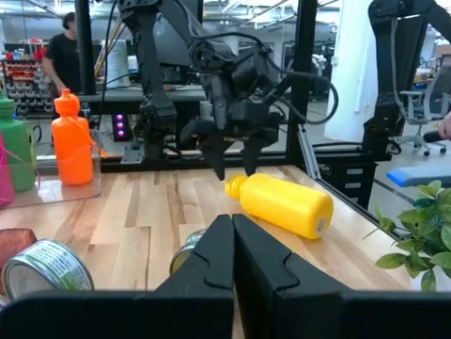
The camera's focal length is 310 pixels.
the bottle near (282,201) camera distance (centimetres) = 46
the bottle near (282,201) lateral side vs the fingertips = right
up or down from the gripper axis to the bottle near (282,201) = down
